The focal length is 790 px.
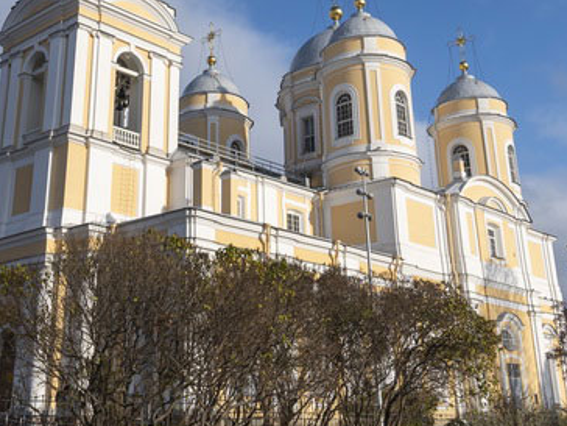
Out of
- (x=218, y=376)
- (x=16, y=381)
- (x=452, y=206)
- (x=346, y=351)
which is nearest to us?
(x=218, y=376)

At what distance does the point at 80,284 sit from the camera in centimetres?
1259

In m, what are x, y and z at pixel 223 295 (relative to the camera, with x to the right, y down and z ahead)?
(-0.88, 1.17, 11.71)

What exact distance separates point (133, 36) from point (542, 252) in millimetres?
26950

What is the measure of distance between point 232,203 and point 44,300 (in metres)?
19.2

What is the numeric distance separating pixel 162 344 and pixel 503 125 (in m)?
40.4

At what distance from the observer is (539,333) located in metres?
42.1

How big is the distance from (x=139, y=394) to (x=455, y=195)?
2926cm

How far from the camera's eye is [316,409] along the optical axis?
16.9 metres

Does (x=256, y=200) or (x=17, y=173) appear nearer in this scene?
(x=17, y=173)

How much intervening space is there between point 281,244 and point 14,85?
1208 cm

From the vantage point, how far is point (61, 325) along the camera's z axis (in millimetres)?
14187

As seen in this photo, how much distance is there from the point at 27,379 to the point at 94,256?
12.9 meters

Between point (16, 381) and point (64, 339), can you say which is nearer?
point (64, 339)

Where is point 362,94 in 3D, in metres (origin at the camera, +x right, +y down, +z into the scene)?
(4.14, -6.28, 41.18)

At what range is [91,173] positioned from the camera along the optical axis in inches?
1087

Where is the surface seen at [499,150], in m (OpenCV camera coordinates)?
(13.09, -3.85, 47.87)

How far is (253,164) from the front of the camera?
1493 inches

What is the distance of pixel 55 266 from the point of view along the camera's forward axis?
1341 centimetres

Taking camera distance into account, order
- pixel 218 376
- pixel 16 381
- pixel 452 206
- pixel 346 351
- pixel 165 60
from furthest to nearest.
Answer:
pixel 452 206, pixel 165 60, pixel 16 381, pixel 346 351, pixel 218 376

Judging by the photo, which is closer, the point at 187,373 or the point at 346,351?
the point at 187,373

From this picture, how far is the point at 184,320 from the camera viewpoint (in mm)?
11617

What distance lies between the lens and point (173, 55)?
31.1m
